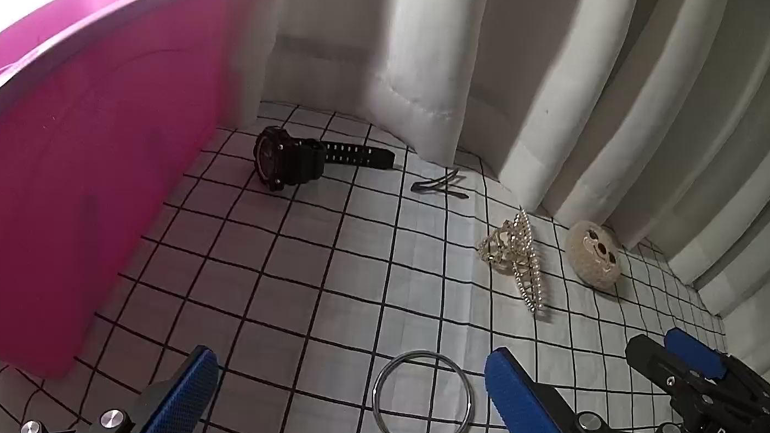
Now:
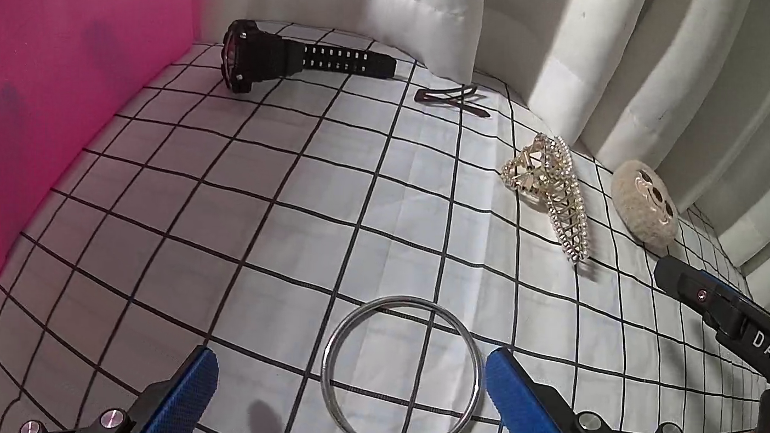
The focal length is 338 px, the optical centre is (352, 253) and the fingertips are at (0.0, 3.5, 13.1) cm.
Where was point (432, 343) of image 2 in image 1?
[438, 379]
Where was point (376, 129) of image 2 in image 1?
[385, 221]
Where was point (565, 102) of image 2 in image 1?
[529, 180]
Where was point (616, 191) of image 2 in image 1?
[569, 246]
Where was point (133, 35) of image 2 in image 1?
[176, 132]
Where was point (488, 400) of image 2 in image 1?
[477, 413]
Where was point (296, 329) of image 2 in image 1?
[351, 379]
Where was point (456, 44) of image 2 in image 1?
[443, 138]
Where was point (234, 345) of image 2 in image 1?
[314, 394]
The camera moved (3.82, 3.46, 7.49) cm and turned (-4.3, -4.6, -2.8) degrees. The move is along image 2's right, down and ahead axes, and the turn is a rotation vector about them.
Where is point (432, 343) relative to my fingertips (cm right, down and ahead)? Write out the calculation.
Same point in image 1: (438, 379)
Lens distortion: too large to triangulate
Depth by eye ≈ 14.8 cm
Right of the camera ≈ 3.6 cm
Down from the camera ≈ 4.1 cm
Offset = (right, down, depth) − fingertips = (3.6, 4.1, 14.8) − (0.0, 3.5, 13.1) = (3.6, 0.6, 1.7) cm
Is that point where the fingertips would close? maybe
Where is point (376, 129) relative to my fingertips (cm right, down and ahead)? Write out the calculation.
Same point in image 1: (385, 221)
Lens distortion: too large to triangulate
Depth by eye ≈ 21.4 cm
Right of the camera ≈ 1.6 cm
Down from the camera ≈ -8.3 cm
Offset = (right, down, depth) − fingertips = (1.6, -8.3, 21.4) − (0.0, 3.5, 13.1) = (1.6, -11.8, 8.3) cm
Is that point where the fingertips would close? no
